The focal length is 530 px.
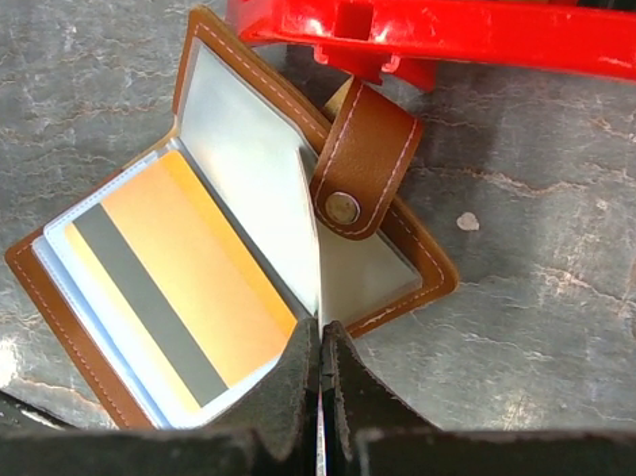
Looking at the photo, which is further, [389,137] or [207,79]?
[207,79]

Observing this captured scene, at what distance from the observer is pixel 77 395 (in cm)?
25.4

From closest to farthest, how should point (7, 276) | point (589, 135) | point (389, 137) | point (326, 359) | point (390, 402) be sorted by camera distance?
1. point (390, 402)
2. point (326, 359)
3. point (389, 137)
4. point (589, 135)
5. point (7, 276)

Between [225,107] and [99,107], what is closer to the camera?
[225,107]

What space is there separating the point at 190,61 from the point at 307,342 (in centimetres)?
9.5

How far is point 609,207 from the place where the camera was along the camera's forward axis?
0.163m

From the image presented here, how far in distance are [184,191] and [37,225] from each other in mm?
93

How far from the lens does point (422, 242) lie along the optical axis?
0.155 m

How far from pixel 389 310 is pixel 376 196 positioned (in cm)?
4.2

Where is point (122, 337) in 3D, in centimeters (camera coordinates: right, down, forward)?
(-7.3, 3.7, 19.8)

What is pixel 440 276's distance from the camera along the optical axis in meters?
0.158

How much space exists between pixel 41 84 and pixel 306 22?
17.1cm

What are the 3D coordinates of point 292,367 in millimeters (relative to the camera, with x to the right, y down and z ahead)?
(-5, 26, 106)

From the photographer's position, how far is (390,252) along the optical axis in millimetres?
157

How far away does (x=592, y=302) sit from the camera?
0.553 feet

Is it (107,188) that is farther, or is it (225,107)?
(107,188)

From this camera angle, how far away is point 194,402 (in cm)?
19.5

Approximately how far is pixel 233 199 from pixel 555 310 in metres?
0.116

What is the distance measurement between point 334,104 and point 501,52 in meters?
0.066

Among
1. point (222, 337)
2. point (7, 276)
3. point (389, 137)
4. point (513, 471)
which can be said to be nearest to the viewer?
point (513, 471)

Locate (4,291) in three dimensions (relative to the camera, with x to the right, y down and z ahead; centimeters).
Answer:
(-15.3, 2.6, 25.9)

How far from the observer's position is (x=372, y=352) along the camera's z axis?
0.197 metres

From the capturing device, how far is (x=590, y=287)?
0.552 feet
